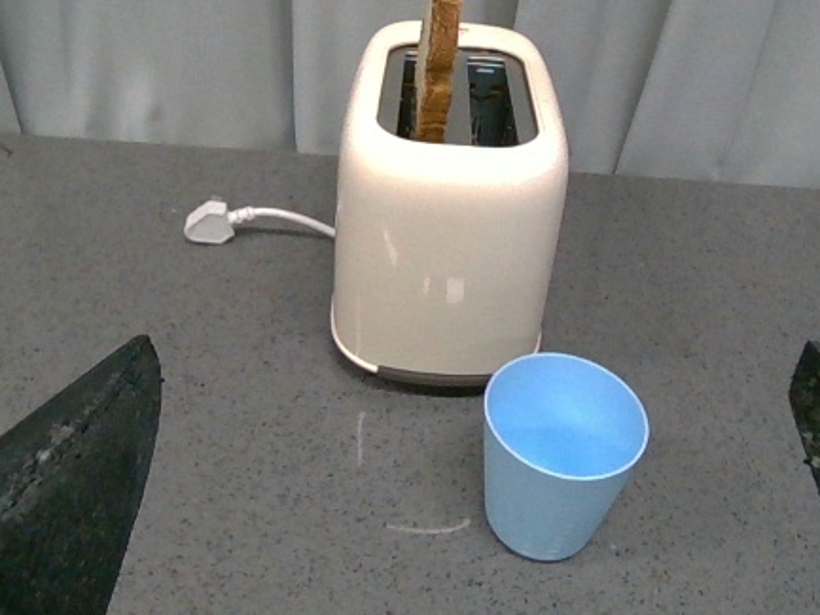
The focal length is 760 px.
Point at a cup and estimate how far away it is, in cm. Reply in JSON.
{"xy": [567, 428], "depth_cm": 41.1}
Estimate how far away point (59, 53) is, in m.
0.710
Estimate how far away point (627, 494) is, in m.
0.424
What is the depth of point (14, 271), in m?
0.564
